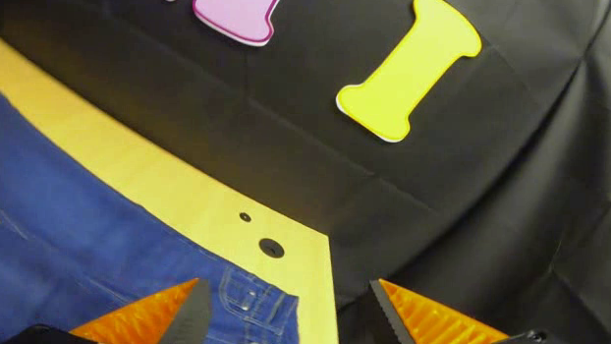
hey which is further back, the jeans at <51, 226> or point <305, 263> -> Point <305, 263>, I'd say.
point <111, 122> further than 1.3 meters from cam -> No.
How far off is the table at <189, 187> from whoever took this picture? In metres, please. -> 0.604 meters, roughly.
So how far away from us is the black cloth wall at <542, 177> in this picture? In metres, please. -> Approximately 0.603 meters.
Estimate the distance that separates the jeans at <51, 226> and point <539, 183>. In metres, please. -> Roughly 0.940 meters.
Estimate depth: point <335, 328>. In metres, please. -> 0.487 meters, roughly.
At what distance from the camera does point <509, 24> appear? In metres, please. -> About 0.494 meters from the camera.
